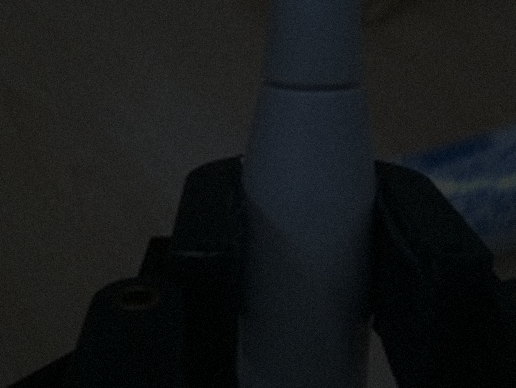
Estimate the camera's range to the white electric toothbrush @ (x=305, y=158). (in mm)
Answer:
87
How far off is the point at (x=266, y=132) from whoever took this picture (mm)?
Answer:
90
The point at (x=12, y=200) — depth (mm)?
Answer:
231
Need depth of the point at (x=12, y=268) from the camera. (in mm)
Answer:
219
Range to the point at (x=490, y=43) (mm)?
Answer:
252
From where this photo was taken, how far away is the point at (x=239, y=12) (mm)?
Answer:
267
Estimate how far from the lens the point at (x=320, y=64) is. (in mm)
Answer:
86
